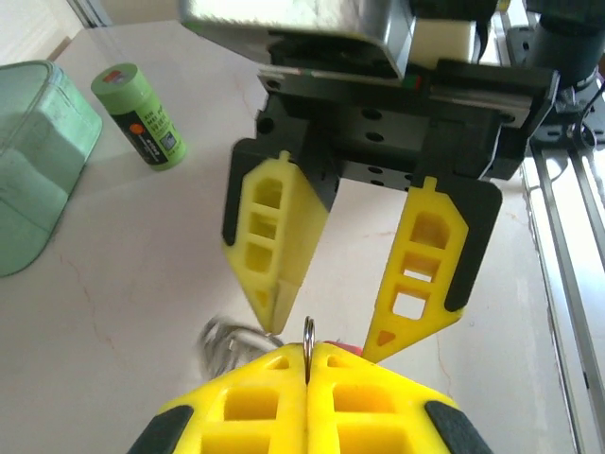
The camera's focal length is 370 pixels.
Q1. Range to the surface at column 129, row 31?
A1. It's about 26.0 in away.

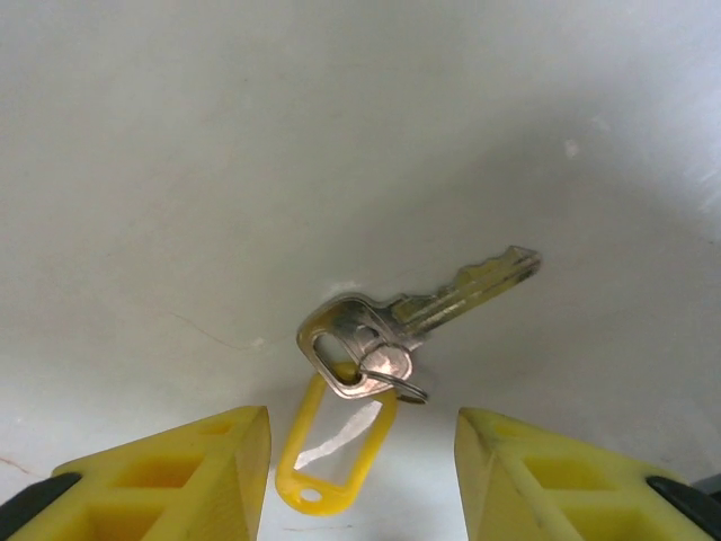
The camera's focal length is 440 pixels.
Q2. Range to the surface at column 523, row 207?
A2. It's about 3.3 in away.

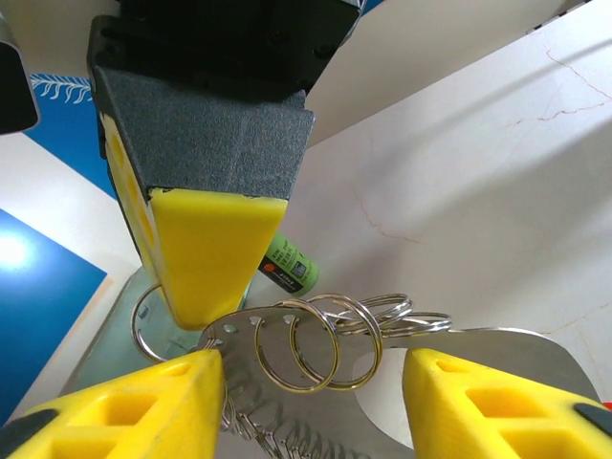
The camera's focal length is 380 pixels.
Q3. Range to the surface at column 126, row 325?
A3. It's about 21.4 in away.

